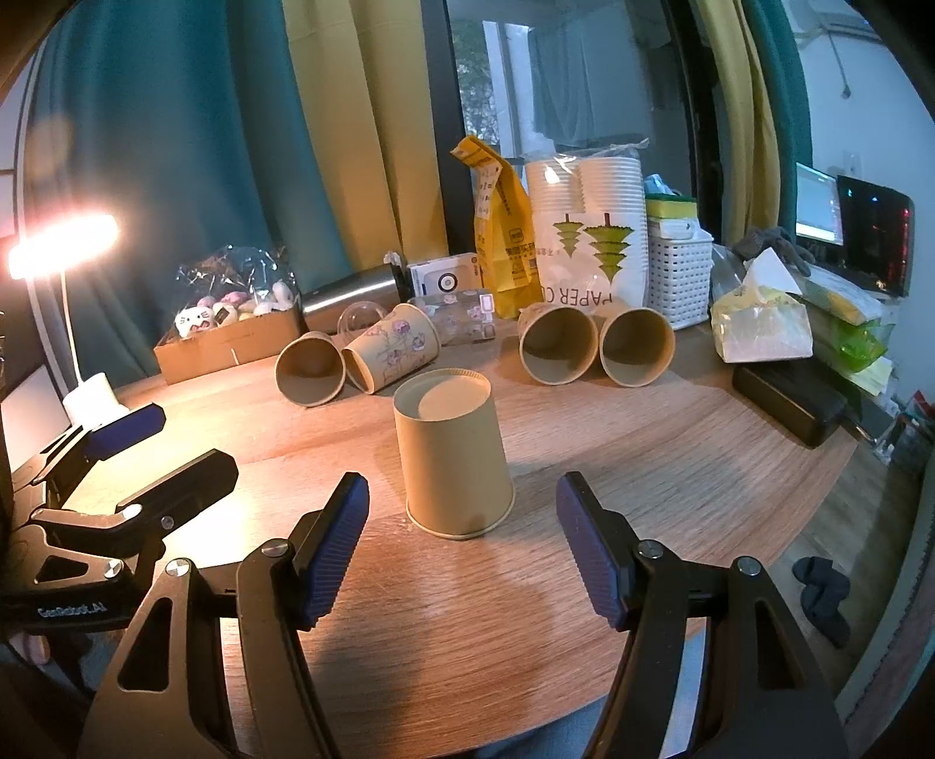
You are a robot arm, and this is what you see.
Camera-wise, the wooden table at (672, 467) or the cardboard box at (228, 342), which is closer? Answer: The wooden table
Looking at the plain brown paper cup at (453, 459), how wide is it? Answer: 5.4 cm
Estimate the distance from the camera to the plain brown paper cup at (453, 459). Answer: 17.3 cm
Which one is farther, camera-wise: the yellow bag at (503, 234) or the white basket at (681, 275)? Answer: The yellow bag
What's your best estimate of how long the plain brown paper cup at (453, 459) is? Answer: 10.0 cm
